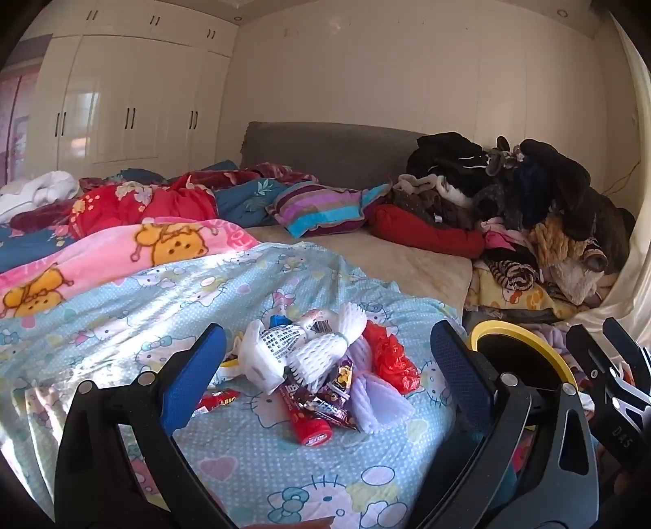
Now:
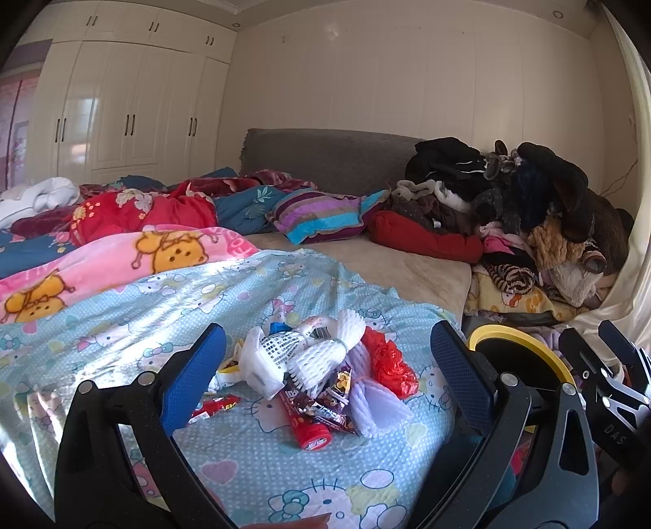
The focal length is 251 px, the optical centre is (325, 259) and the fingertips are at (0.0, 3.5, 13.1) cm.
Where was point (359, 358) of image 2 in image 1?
[360, 352]
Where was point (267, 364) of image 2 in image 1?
[267, 358]
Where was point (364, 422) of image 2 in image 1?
[365, 418]
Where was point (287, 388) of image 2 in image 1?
[288, 383]
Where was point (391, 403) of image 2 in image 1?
[393, 399]
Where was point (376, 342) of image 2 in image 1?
[378, 336]
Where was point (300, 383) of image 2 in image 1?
[301, 377]
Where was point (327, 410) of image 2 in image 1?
[328, 405]
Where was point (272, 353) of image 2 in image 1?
[272, 347]
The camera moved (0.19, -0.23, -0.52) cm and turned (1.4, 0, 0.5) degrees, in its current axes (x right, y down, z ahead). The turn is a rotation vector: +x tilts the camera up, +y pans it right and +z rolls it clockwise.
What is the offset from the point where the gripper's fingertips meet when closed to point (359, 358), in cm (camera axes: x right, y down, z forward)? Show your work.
Same point in image 1: (360, 352)
Lens distortion: small
With the camera's turn undone = (360, 352) rotated by (-1.4, 0, -0.5) degrees = (361, 359)
Disparity in x = 361 - 359 = 2 px, too small to triangulate
Estimated depth ≈ 31.7 cm
Right of the camera ≈ 4.5 cm
Down from the camera ≈ 13.3 cm
Offset = (right, down, depth) - fingertips = (4.5, 13.3, 31.7) - (0.0, 3.5, 13.1) = (4.5, 9.8, 18.6) cm
Would closing now pinch that exact spot? no
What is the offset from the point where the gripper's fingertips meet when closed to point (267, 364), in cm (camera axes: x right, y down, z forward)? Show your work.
Same point in image 1: (267, 358)
Lens distortion: small
With the camera's turn undone = (267, 358) rotated by (-1.4, 0, -0.5) degrees = (267, 366)
Disparity in y = 366 - 364 = 2 px, too small to triangulate
Estimated depth ≈ 25.4 cm
Right of the camera ≈ -6.4 cm
Down from the camera ≈ 11.6 cm
Offset = (right, down, depth) - fingertips = (-6.4, 11.6, 25.4) - (0.0, 3.5, 13.1) = (-6.4, 8.1, 12.3) cm
Would closing now pinch that exact spot? no
